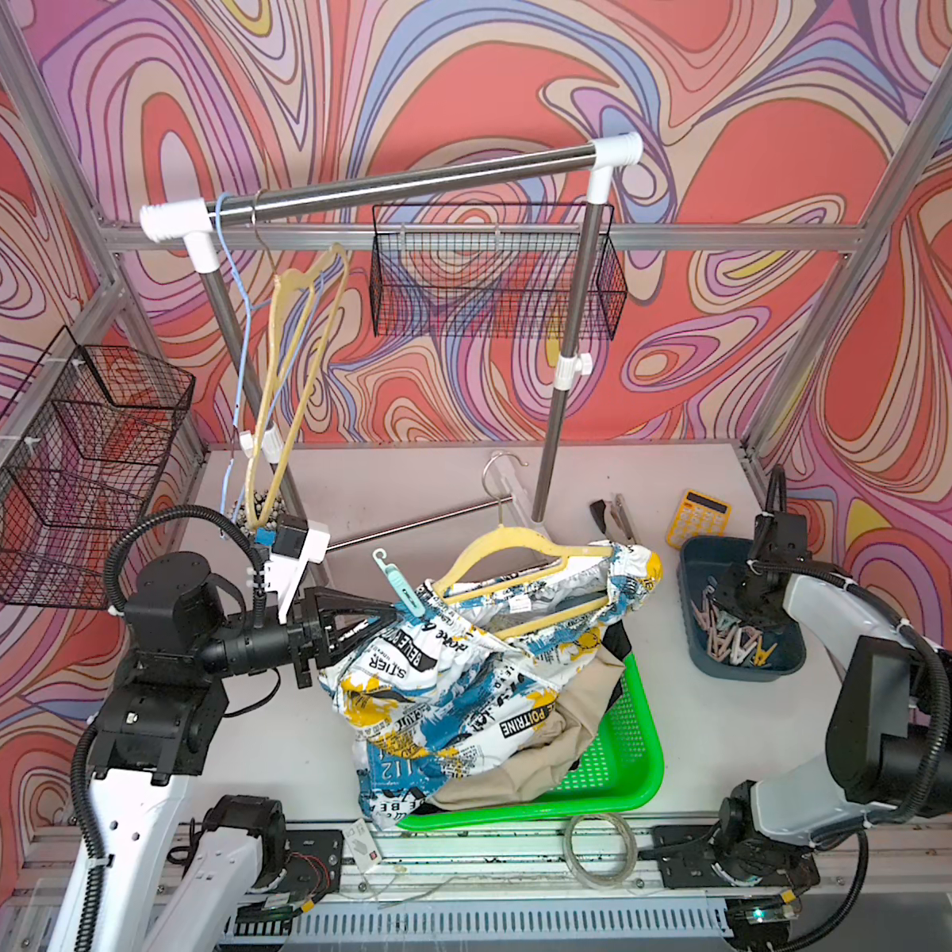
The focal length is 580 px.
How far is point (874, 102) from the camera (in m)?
0.79
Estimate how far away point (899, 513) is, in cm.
85.9
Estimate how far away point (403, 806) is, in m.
0.69
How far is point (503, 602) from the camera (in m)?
0.64
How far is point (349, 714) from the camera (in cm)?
58.8
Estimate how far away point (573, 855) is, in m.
0.74
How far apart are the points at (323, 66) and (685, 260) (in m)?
0.62
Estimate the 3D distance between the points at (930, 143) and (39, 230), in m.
1.23
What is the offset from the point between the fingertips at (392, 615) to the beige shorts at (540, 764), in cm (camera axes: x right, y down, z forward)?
16.9, 21.3, 14.7
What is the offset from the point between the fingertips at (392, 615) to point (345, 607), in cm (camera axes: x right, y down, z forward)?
-4.1, -1.3, -3.0
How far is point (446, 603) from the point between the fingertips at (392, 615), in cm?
5.8
